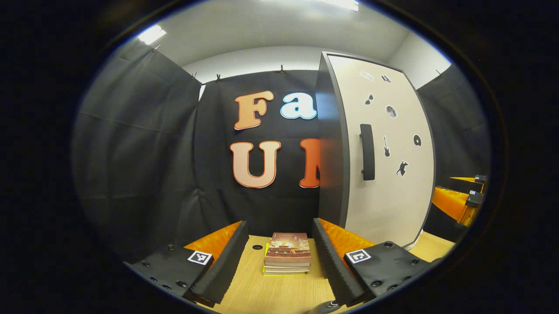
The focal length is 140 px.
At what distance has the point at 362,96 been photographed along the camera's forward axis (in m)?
0.32

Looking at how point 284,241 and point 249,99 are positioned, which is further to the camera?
point 249,99

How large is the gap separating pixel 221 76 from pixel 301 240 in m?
1.41

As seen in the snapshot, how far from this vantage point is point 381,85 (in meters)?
0.31

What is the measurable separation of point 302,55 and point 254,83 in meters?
0.56

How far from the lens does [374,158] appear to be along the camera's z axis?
26.8cm

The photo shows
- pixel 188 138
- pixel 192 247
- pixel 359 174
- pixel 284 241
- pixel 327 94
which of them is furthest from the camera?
pixel 188 138

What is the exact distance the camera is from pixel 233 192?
2.639ft

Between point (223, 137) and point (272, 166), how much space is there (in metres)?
0.38

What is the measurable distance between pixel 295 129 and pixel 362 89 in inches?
20.01

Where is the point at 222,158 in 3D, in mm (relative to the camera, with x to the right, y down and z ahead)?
(-371, -2, 829)

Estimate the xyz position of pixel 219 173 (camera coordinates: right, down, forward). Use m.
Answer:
(-0.389, 0.103, 0.822)

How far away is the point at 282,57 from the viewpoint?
2.937ft

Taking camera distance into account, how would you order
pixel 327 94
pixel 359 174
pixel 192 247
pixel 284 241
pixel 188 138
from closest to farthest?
pixel 192 247, pixel 359 174, pixel 327 94, pixel 284 241, pixel 188 138

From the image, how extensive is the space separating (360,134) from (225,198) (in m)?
0.83

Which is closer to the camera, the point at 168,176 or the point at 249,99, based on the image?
the point at 168,176

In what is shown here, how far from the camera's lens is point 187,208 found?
66.5 cm

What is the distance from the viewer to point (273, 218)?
2.543 ft

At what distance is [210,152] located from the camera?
0.83 metres

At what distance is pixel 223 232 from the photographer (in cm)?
11.3

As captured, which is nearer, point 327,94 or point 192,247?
point 192,247

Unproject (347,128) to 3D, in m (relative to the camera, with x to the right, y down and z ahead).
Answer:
(0.163, -0.086, 0.316)

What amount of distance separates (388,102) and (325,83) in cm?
22.9
